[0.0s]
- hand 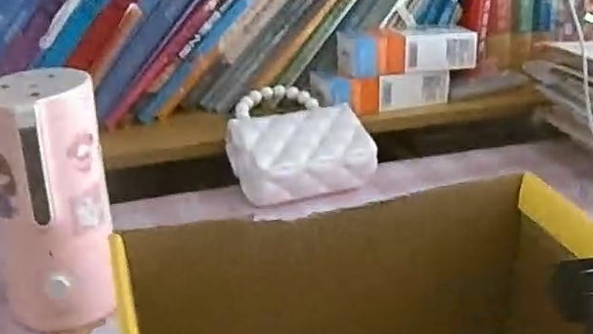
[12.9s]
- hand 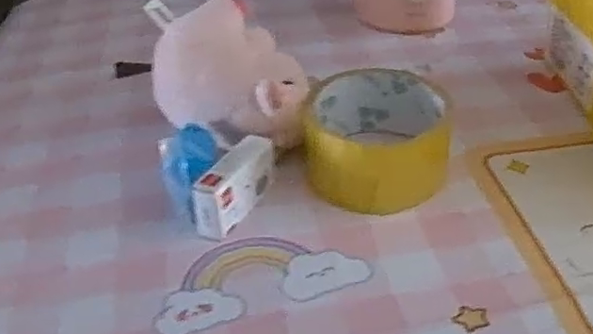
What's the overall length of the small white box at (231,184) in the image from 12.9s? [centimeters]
Based on the photo, the length of the small white box at (231,184) in the image from 12.9s is estimated at 6.1cm.
